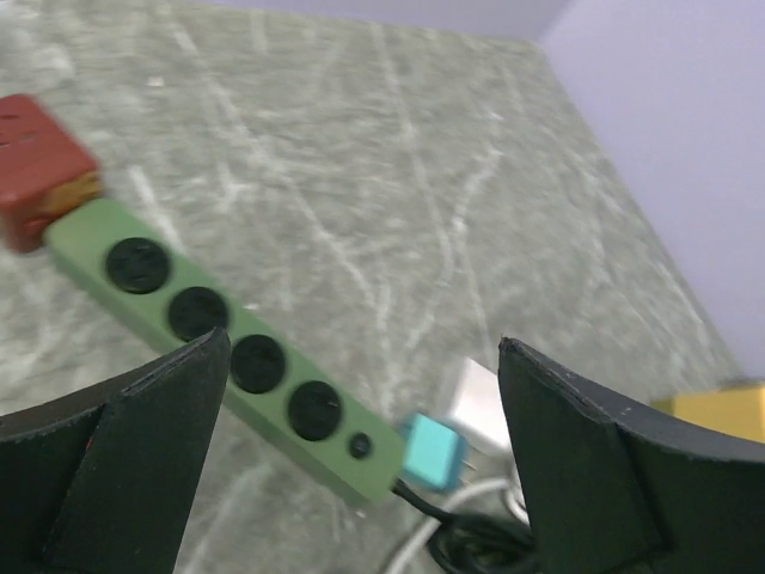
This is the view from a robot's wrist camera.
1. If this photo were mirrored left to right, would the green power strip end up on the left half?
1: no 2: yes
1: no
2. Which vertical edge of the picture, right or left, is furthest from the green power strip?
1: left 2: right
2: right
